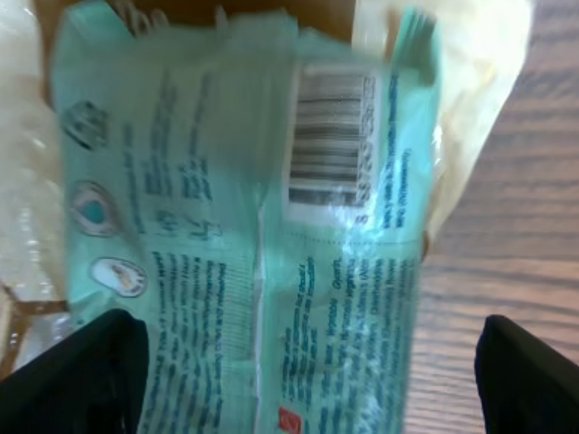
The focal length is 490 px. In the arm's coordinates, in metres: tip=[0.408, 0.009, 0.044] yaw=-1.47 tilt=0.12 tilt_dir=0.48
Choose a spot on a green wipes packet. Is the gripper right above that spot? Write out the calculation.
Green wipes packet: pixel (249, 133)
Where the gripper would land: (301, 320)
Offset right in the picture ≈ -0.011 m
Offset up in the picture ≈ 0.038 m
Picture right, in the arm's axes = (cos(yaw), sin(yaw)) = (cos(-1.47), sin(-1.47)) = (0.101, -0.995)
Picture up, in the arm's axes = (-sin(yaw), cos(yaw)) = (0.995, 0.101)
Move = offset right × picture right + offset up × picture up = -0.011 × (0.101, -0.995) + 0.038 × (0.995, 0.101) = (0.037, 0.015) m
Target = tip + move = (0.408, 0.009) + (0.037, 0.015) = (0.445, 0.024) m
Length of the move = √(0.037² + 0.015²) = 0.040 m
Lined up (within 0.02 m)? 0.040 ≥ 0.02, so no
